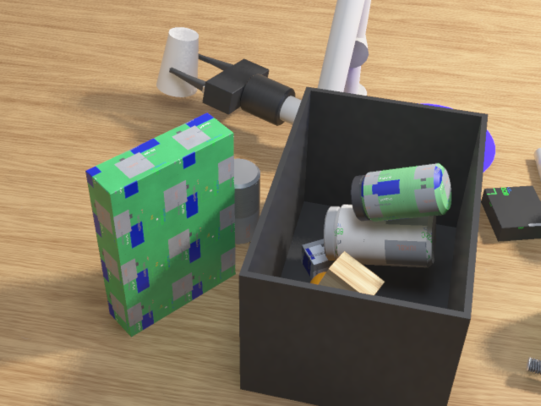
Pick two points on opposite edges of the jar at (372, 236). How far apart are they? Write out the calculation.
True size ≈ 15.3 cm
Edge pixels: (324, 230), (436, 244)
Apparent size = √((436 − 324)² + (244 − 230)²) = 113 px
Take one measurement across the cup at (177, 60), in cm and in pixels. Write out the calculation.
True size ≈ 11.9 cm
Edge pixels: (176, 96), (178, 27)
Apparent size = √((178 − 176)² + (96 − 27)²) = 69 px
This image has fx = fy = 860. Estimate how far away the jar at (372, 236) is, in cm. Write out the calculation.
Depth = focal length × true size ÷ apparent size = 860 × 15.3 ÷ 113 = 116.4 cm
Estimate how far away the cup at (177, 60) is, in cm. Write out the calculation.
Depth = focal length × true size ÷ apparent size = 860 × 11.9 ÷ 69 = 148.3 cm
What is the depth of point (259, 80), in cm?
143.4
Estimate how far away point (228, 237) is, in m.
1.203
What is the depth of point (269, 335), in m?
1.030
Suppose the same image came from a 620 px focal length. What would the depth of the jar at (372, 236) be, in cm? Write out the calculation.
Depth = focal length × true size ÷ apparent size = 620 × 15.3 ÷ 113 = 83.9 cm
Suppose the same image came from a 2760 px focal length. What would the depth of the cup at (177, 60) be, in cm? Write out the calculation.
Depth = focal length × true size ÷ apparent size = 2760 × 11.9 ÷ 69 = 476.0 cm
